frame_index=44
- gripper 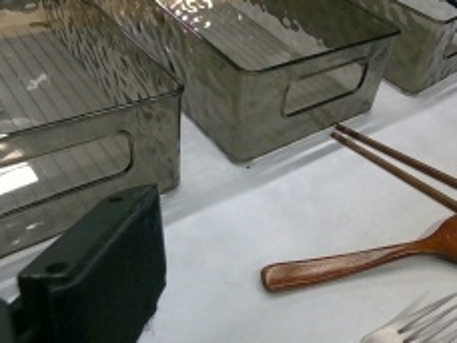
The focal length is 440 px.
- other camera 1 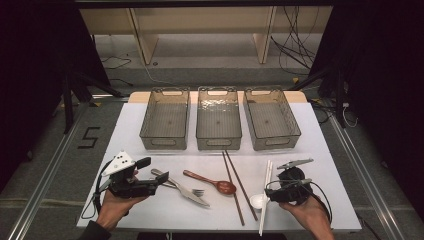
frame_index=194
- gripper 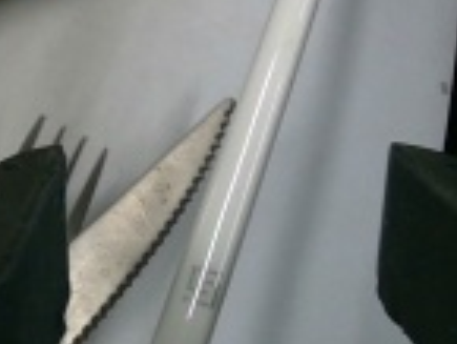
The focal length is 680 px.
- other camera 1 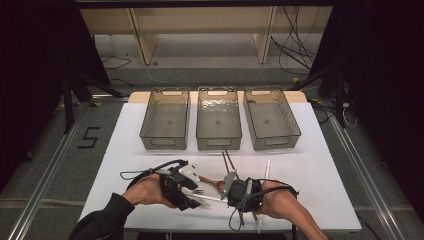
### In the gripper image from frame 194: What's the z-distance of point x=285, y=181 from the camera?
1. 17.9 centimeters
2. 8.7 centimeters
1

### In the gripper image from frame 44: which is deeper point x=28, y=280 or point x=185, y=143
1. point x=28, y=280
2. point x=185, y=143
2

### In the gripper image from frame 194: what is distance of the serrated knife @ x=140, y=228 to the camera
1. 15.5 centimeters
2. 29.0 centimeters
1

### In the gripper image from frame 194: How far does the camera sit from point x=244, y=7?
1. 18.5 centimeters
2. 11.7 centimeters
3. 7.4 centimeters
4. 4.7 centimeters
1

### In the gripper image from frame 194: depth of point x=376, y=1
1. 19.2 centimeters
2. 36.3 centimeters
1

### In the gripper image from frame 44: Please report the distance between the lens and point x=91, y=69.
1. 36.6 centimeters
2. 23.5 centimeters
1

